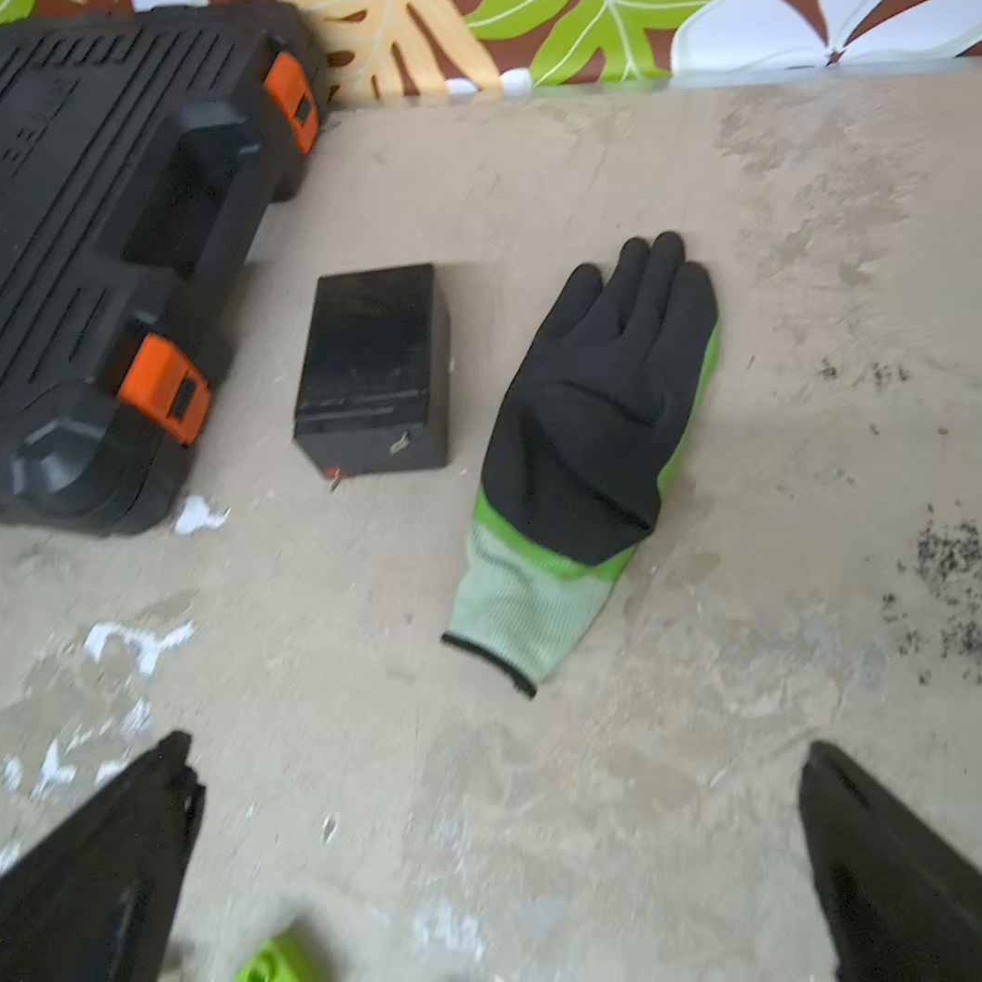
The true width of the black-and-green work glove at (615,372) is 8.9 centimeters.
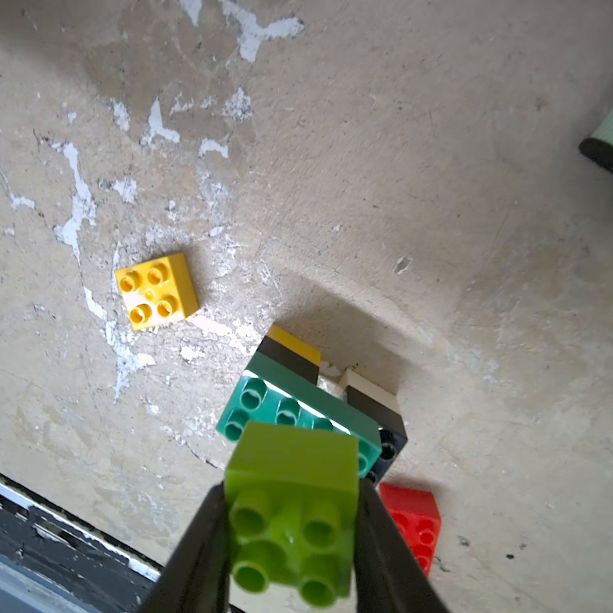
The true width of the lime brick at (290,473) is 2.9 centimeters.
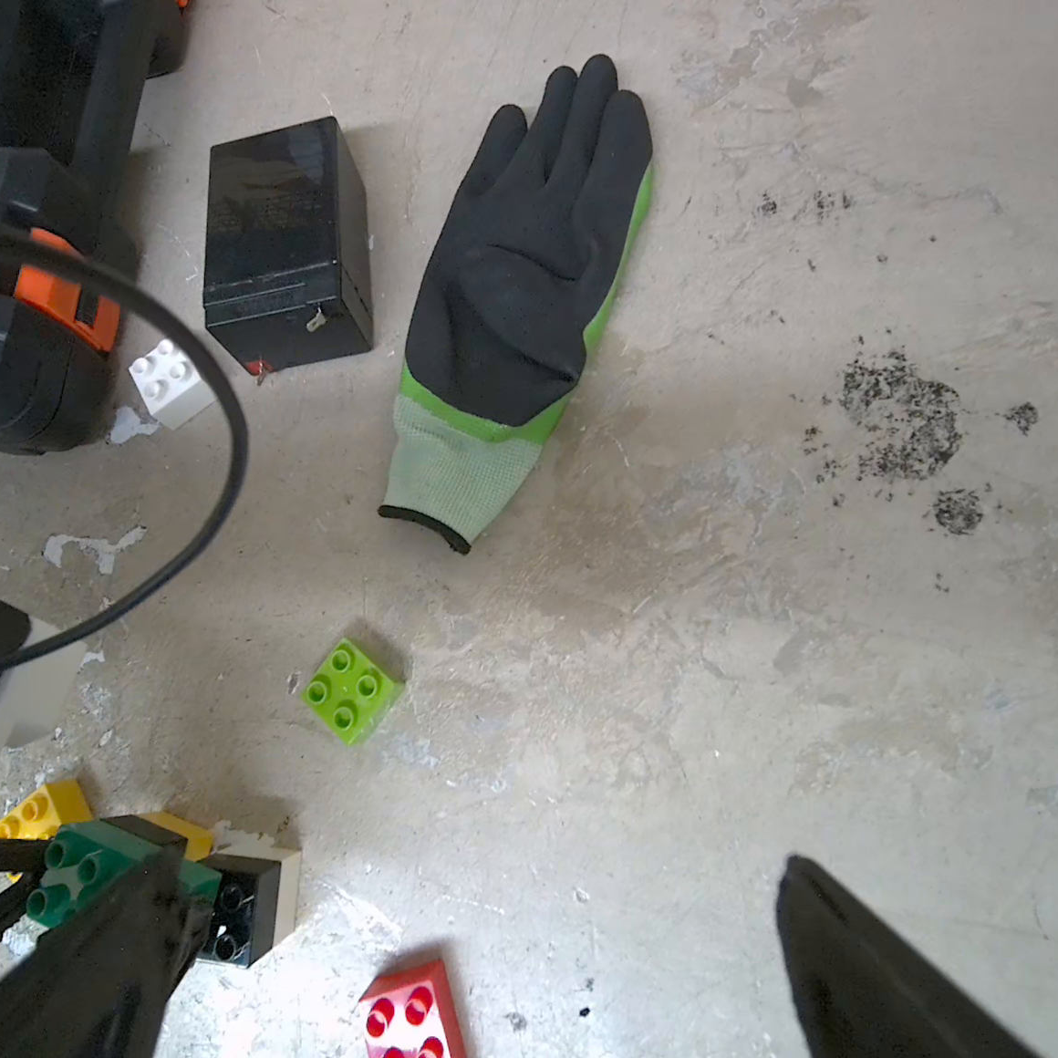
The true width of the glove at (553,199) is 9.5 centimeters.
